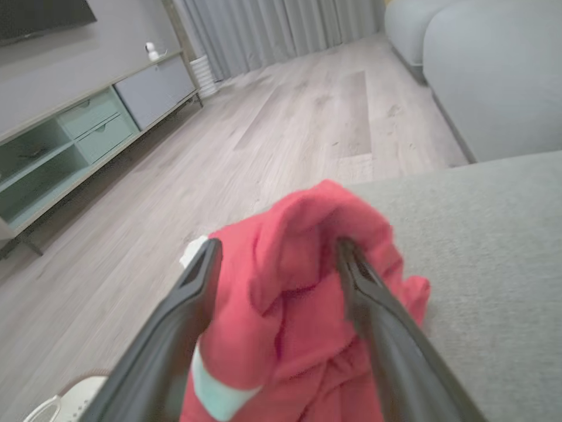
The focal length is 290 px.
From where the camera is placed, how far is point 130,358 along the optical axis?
59mm

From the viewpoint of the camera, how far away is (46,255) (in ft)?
4.268

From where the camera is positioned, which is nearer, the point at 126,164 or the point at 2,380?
the point at 2,380

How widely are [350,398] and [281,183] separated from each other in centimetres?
106.2

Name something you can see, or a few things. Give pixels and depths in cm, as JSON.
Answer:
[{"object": "garment", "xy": [284, 328], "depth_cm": 9.5}, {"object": "white basket", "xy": [72, 401], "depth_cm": 49.7}, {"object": "grey cushion", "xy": [541, 264], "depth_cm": 18.3}, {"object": "pale wood floor", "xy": [278, 116], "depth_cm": 182.4}, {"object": "low cabinet", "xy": [48, 152], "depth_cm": 148.5}]

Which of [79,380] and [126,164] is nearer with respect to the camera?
[79,380]

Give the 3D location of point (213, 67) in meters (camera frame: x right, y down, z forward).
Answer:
(-0.826, -1.770, 3.590)

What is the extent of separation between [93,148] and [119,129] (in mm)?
243

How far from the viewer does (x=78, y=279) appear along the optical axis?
3.468ft

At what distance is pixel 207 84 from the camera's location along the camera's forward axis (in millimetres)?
2945

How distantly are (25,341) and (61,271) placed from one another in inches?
13.35

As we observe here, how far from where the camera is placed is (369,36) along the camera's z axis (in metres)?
3.002

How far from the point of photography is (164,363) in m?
0.060

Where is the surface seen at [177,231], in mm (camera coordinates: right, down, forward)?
(-401, 82, 1107)

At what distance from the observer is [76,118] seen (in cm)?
154.7

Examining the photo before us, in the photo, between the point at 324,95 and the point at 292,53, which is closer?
the point at 324,95

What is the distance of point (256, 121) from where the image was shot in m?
1.892

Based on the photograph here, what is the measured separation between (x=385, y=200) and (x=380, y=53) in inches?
97.25
